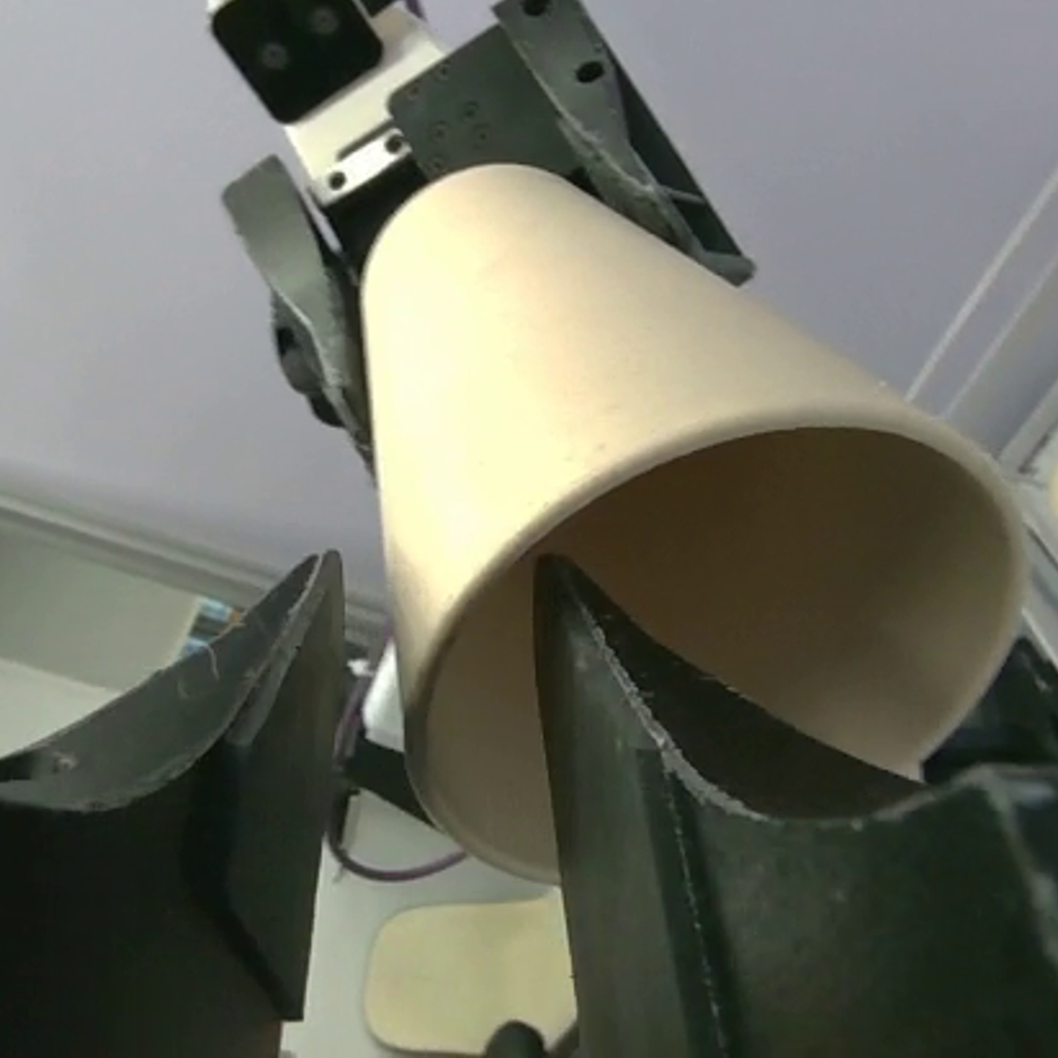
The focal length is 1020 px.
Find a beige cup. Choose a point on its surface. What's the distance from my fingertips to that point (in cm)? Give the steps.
Where the fingertips would meet: at (435, 578), depth ≈ 14.9 cm
Beige cup: at (588, 402), depth ≈ 12.0 cm
Forward = object depth - fingertip depth = 12.0 - 14.9 = -2.9 cm
Right of the fingertips ≈ 1.8 cm
Down from the fingertips ≈ -2.4 cm
Total distance = sqrt(forward^2 + right^2 + down^2) = sqrt((-2.9)^2 + 1.8^2 + (-2.4)^2) = 4.2 cm
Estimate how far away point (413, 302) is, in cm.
18.7
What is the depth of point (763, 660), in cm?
17.3
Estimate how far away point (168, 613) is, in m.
3.257
